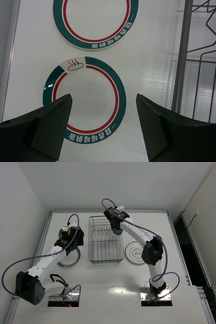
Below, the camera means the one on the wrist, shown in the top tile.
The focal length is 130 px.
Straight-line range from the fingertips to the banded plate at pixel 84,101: 18.1cm.
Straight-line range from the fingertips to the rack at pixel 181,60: 14.0cm.
